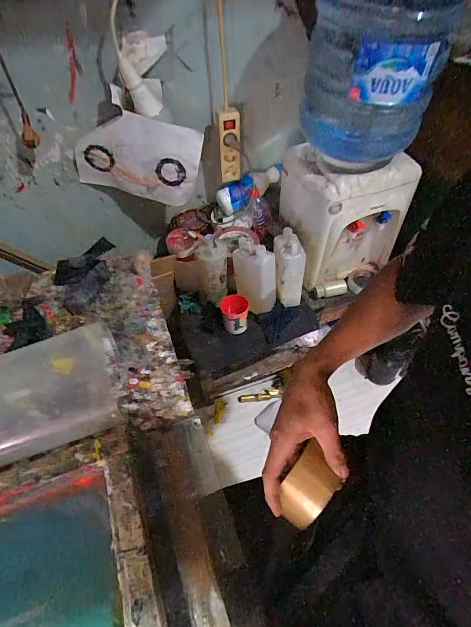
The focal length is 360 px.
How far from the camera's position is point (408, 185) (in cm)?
84.4

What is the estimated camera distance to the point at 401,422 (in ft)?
1.433

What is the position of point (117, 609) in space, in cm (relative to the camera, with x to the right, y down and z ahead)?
(-12.6, 31.7, 38.0)

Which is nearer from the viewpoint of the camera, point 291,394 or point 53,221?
point 291,394

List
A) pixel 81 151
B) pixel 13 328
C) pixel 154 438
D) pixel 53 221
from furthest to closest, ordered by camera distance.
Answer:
pixel 53 221 > pixel 81 151 > pixel 13 328 > pixel 154 438

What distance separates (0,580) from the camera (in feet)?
1.313

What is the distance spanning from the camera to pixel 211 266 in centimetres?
87.3

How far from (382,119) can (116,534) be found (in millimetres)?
799

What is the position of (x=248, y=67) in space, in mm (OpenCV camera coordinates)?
(33, -636, 919)

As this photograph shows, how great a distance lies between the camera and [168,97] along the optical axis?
0.893 metres

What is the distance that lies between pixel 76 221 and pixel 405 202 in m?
0.855

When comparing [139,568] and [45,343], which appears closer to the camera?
[139,568]

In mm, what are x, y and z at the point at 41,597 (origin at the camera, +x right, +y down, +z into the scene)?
(-215, 315, 393)

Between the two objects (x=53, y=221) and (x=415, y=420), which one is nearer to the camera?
(x=415, y=420)

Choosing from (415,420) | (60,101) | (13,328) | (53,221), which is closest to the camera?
(415,420)

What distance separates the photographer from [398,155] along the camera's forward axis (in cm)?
80.2

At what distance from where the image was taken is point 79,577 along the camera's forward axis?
0.406m

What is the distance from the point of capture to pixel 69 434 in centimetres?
45.9

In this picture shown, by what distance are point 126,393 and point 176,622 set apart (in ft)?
0.930

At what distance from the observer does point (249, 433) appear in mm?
1117

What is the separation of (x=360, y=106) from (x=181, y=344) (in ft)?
2.320

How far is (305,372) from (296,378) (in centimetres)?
1.3

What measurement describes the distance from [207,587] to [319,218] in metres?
0.723
